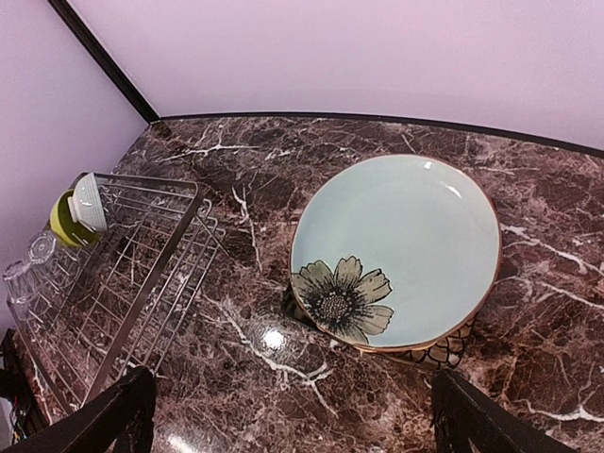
- the large pale-green flower plate at (397, 244) lateral offset from the gripper axis (metres): right 0.095
- the large pale-green flower plate at (397, 244) ahead of fingertips along the tool axis (metres): 0.189
